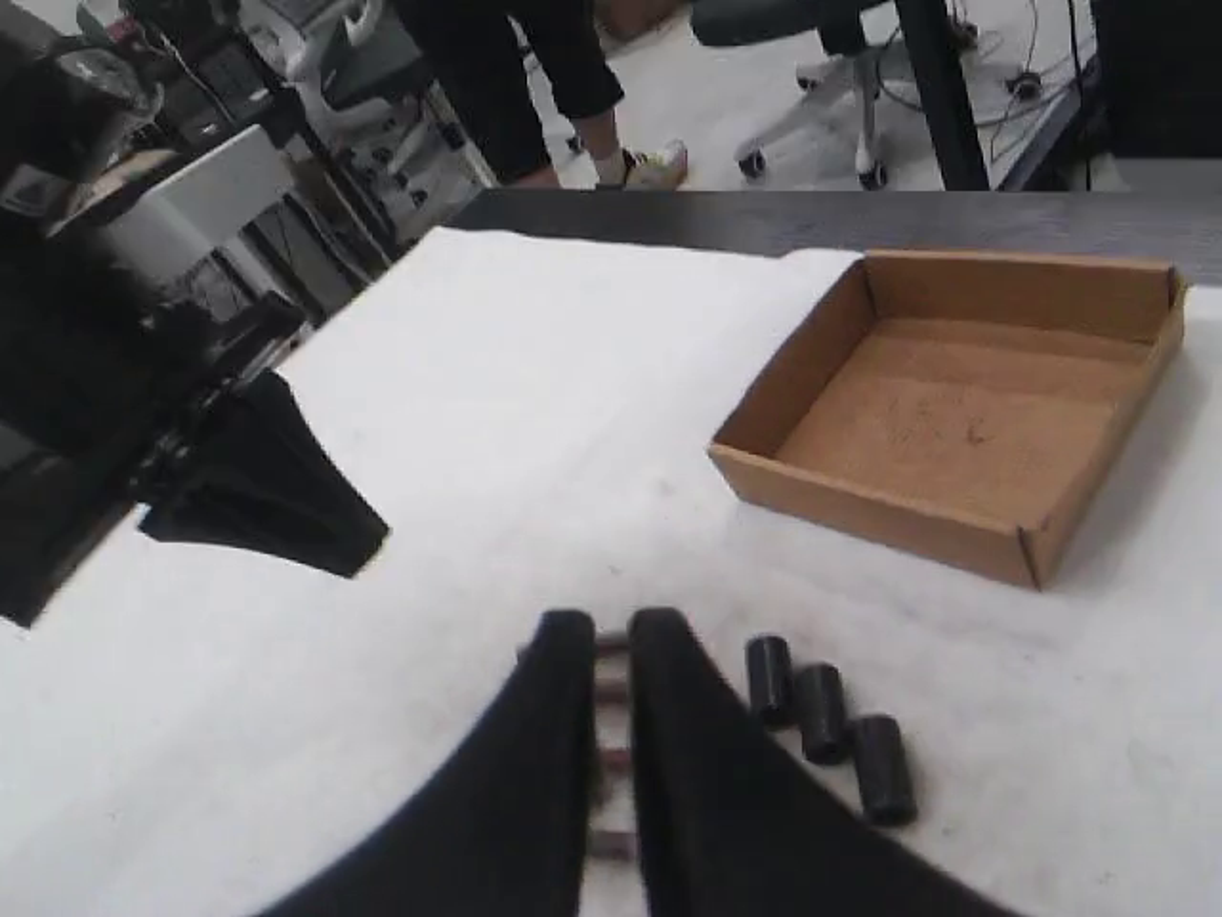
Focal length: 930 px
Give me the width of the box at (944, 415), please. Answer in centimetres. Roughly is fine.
16 cm.
